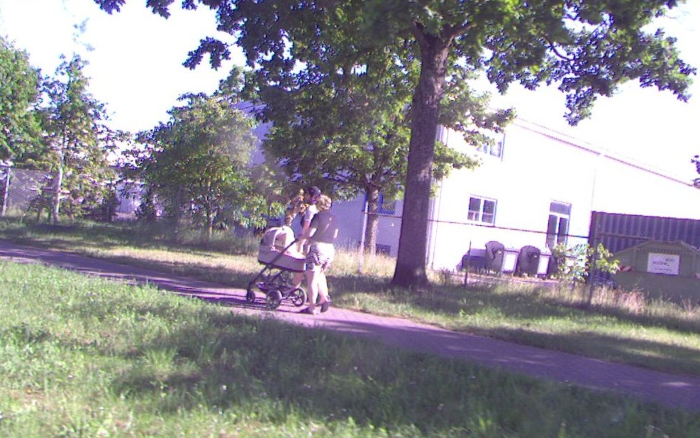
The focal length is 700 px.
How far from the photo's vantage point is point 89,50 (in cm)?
2032

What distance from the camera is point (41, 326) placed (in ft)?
23.4

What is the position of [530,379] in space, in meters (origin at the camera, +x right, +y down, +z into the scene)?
(1.69, 1.45, 6.38)

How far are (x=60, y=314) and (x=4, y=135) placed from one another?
52.4 metres

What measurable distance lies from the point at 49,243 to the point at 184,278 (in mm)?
5674

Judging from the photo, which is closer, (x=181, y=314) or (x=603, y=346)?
(x=181, y=314)

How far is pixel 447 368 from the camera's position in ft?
21.8

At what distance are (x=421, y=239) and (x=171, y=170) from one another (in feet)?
51.1

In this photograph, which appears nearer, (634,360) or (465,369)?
(465,369)

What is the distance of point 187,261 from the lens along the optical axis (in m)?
16.0

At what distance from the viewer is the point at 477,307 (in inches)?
456

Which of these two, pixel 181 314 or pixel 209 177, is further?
pixel 209 177

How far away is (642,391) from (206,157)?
717 inches

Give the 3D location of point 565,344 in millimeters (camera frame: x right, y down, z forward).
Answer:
(2882, 1615, 9090)

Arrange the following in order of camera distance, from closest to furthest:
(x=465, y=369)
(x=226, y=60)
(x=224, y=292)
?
(x=465, y=369)
(x=224, y=292)
(x=226, y=60)

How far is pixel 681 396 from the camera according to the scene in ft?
22.1

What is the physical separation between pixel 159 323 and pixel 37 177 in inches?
907

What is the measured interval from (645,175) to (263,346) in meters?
36.6

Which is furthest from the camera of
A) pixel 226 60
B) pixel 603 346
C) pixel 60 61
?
pixel 60 61

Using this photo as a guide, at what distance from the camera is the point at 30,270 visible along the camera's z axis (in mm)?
10910

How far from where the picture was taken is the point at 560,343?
29.9 feet

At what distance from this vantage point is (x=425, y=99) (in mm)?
13228

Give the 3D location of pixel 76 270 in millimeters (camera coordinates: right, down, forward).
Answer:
(-4770, 872, 12694)
